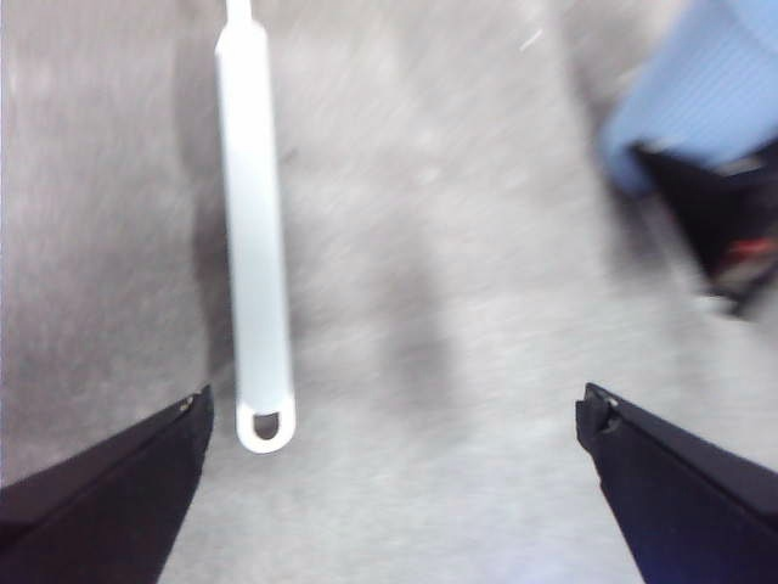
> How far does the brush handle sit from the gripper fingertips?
4.2 inches
